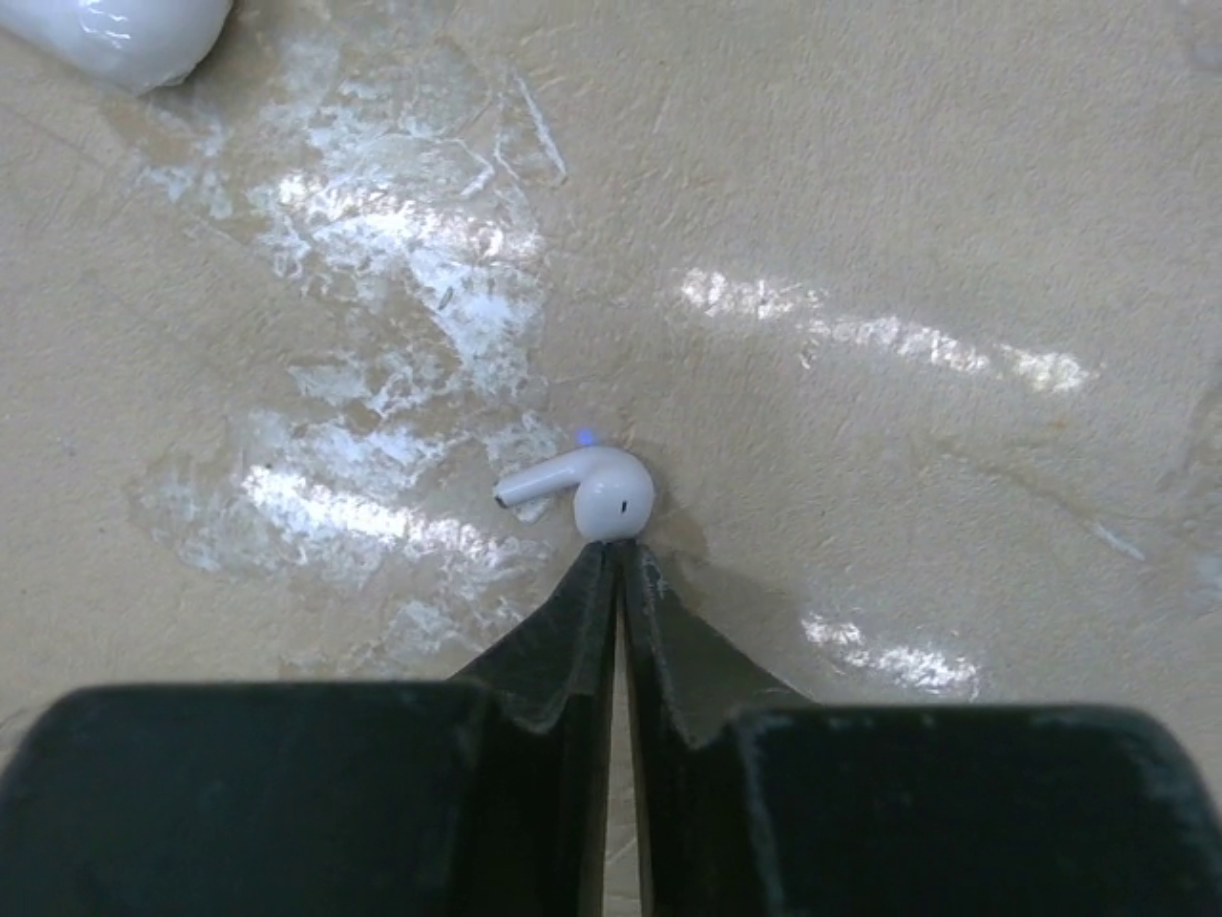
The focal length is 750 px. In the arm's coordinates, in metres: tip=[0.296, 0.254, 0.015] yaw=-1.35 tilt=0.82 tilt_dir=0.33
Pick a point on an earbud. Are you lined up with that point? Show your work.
Earbud: at (613, 501)
Where the gripper would land if it went straight down: (619, 560)
Error right in the image: about 0.000 m
Error up in the image: about 0.012 m
Image right, in the arm's axes = (cos(yaw), sin(yaw)) = (cos(-1.35), sin(-1.35)) = (0.219, -0.976)
Image up, in the arm's axes = (-sin(yaw), cos(yaw)) = (0.976, 0.219)
Move = error right * image right + error up * image up = 0.000 * (0.219, -0.976) + 0.012 * (0.976, 0.219) = (0.012, 0.003) m
New position = tip + move = (0.296, 0.254) + (0.012, 0.003) = (0.308, 0.257) m
Distance to move = sqrt(0.012^2 + 0.003^2) = 0.012 m
Lined up (within 0.02 m)? 0.012 < 0.02, so yes
